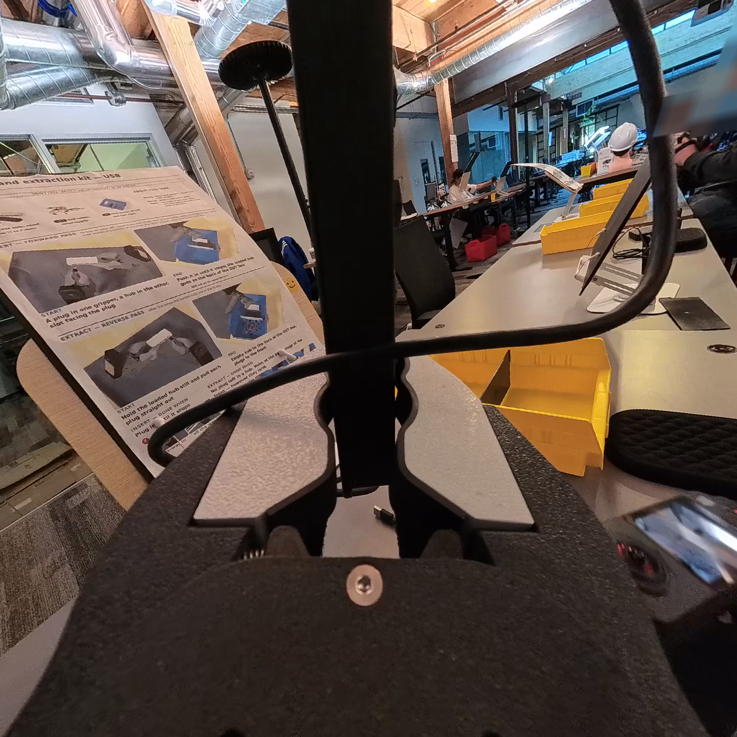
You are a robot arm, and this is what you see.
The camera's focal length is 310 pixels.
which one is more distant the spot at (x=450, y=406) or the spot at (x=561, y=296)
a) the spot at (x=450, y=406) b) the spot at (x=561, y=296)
b)

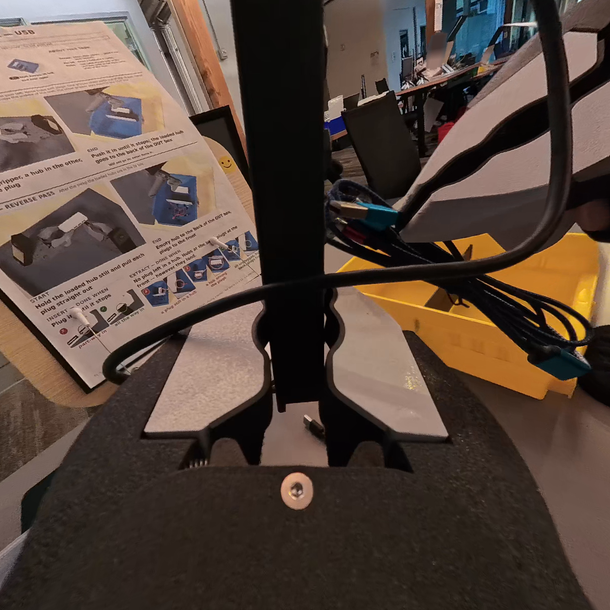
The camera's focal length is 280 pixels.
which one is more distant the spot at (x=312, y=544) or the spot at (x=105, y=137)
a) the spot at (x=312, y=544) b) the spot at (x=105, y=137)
b)

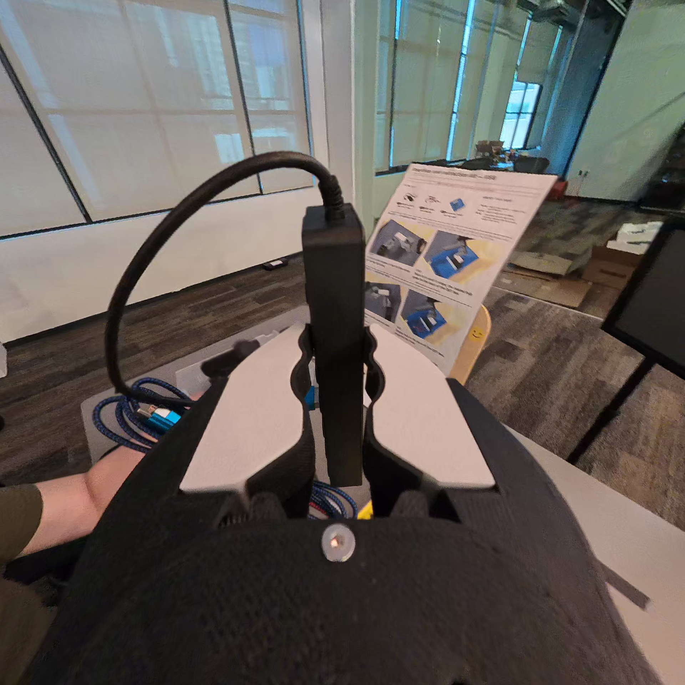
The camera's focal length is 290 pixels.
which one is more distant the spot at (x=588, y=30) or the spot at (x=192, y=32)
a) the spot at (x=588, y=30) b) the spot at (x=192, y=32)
a)

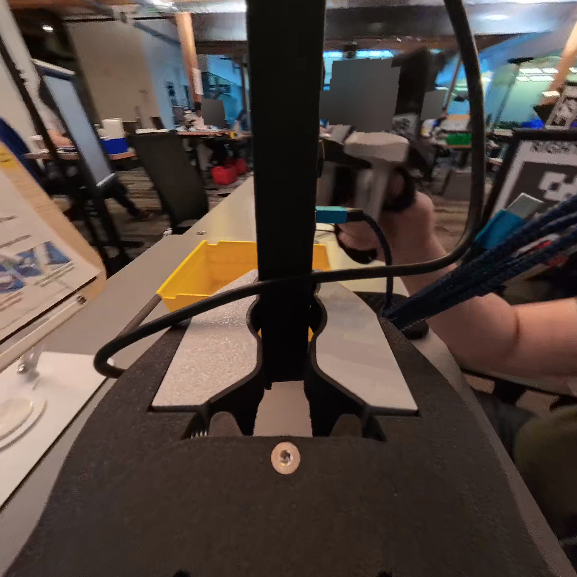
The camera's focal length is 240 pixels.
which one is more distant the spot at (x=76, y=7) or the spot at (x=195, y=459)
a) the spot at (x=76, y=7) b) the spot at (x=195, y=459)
a)

